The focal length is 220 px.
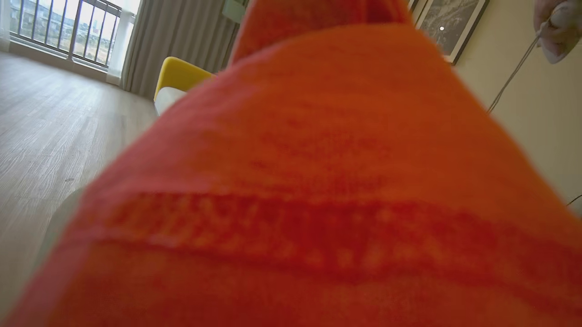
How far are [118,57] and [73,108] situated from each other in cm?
174.3

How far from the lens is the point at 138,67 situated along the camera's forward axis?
308.0cm

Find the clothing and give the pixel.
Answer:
[318,181]

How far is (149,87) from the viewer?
127.29 inches

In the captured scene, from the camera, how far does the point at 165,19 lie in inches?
119.53

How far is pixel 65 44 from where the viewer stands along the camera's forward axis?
2.649m

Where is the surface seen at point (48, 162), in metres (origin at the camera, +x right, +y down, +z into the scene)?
(-1.141, -0.015, 1.033)

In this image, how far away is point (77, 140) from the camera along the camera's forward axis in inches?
52.64

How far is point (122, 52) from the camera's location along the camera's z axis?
9.892 ft

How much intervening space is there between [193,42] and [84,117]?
87.75 inches

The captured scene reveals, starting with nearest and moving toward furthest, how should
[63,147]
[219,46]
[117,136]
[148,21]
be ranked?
[63,147]
[117,136]
[148,21]
[219,46]

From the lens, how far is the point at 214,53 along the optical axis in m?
3.573

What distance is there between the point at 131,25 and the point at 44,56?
3.482ft

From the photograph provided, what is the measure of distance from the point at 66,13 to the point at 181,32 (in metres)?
1.288

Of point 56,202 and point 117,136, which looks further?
point 117,136

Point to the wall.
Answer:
(536, 114)

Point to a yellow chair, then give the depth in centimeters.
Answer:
(179, 75), 263.2 centimeters

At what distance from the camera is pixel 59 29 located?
255.7cm

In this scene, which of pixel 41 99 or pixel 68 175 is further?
pixel 41 99

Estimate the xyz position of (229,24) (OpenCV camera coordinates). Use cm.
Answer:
(-94.3, -221.2, 349.9)

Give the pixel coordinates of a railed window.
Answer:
(59, 27)
